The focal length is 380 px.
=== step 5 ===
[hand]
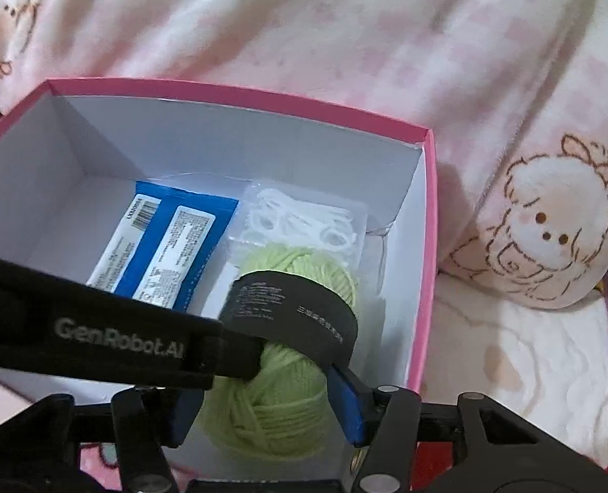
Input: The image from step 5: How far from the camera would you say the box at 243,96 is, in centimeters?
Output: 22.8
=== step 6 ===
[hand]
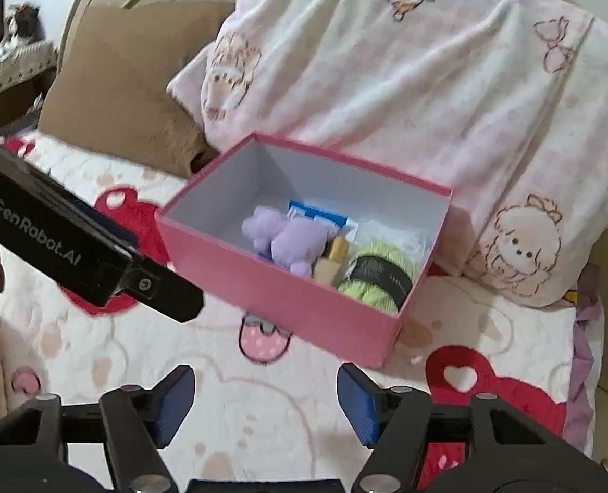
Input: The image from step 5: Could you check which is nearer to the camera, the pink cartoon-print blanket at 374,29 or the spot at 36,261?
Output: pink cartoon-print blanket at 374,29
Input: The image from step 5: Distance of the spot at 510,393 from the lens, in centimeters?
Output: 22.9
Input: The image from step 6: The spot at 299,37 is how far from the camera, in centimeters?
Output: 47.5
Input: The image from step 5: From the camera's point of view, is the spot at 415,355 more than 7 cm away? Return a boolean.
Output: True
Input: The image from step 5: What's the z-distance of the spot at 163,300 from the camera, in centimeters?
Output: 23.5
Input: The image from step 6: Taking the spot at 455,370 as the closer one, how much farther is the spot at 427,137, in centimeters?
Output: 7.7
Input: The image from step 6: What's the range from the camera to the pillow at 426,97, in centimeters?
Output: 44.2
